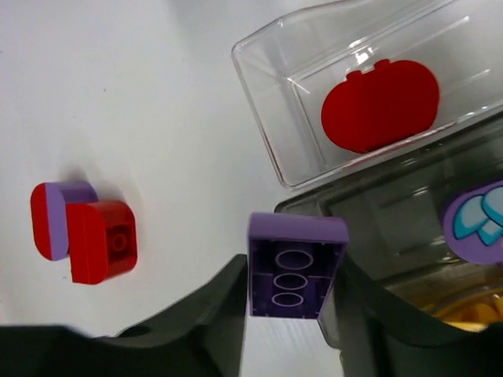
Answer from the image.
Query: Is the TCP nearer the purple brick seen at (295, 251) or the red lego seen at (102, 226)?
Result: The purple brick
